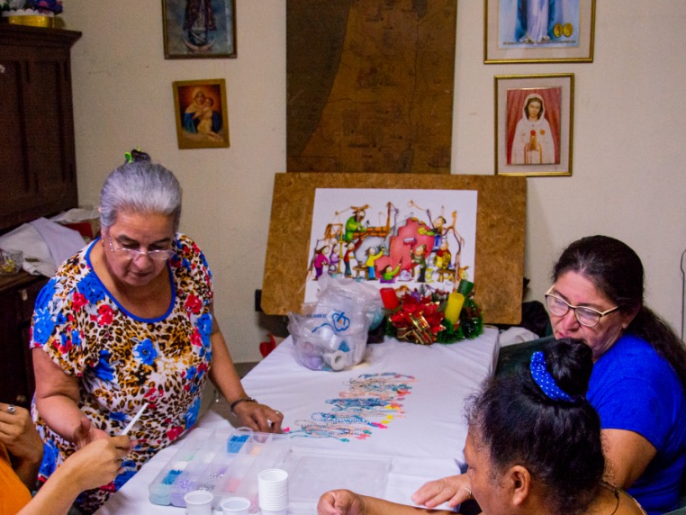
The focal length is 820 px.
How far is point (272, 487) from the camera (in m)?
1.719
